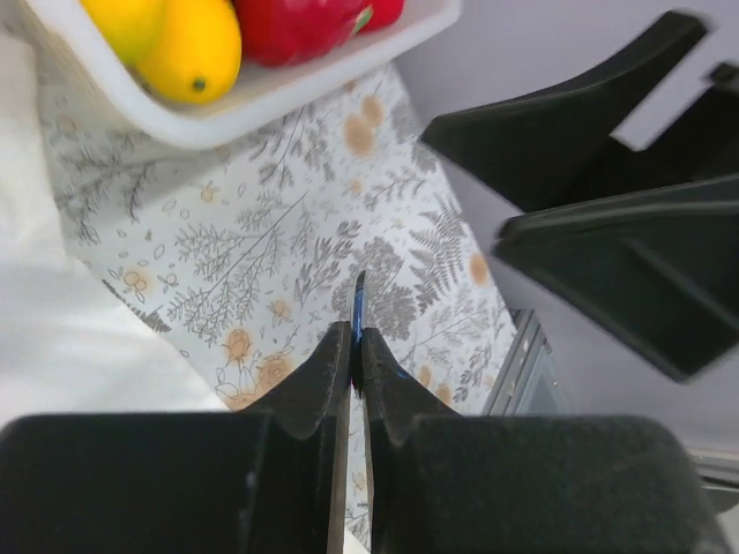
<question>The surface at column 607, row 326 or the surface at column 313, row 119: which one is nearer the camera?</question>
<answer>the surface at column 607, row 326</answer>
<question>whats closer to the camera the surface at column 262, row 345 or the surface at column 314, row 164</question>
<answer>the surface at column 262, row 345</answer>
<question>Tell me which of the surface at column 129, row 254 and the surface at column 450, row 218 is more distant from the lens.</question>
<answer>the surface at column 450, row 218</answer>
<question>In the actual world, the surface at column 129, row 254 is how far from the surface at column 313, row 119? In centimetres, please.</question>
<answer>20.3 centimeters</answer>
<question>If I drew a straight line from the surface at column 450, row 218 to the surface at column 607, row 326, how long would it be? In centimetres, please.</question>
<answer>41.6 centimeters</answer>
